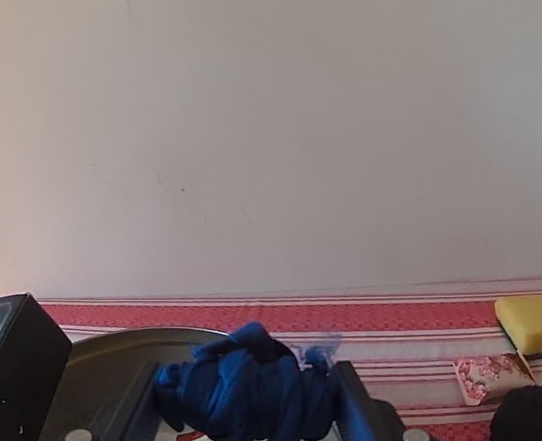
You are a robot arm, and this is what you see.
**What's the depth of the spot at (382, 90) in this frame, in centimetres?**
Somewhere near 34.1 centimetres.

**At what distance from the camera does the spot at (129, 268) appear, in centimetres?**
The camera is 44.9 centimetres from the spot at (129, 268).

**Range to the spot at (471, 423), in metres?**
It's about 0.197 metres away.

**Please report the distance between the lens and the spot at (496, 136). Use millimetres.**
Roughly 334 millimetres from the viewpoint.

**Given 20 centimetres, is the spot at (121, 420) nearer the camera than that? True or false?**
true

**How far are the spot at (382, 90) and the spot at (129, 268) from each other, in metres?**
Around 0.375 metres, point to point.

